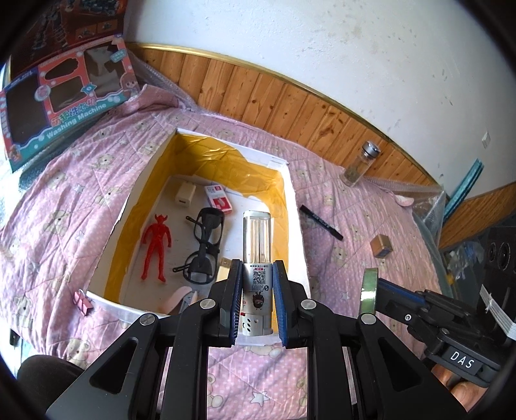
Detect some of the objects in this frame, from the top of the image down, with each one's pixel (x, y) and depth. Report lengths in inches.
- glass jar: [369, 151]; 23.2 in
- white cardboard box: [253, 179]; 16.0 in
- white power adapter: [183, 197]; 14.0 in
- red and white box: [218, 199]; 15.3 in
- black marker pen: [302, 208]; 19.0 in
- red toy figure: [158, 229]; 11.8 in
- small wooden cube: [381, 246]; 18.3 in
- black sunglasses: [200, 267]; 10.8 in
- white power adapter: [252, 324]; 4.2 in

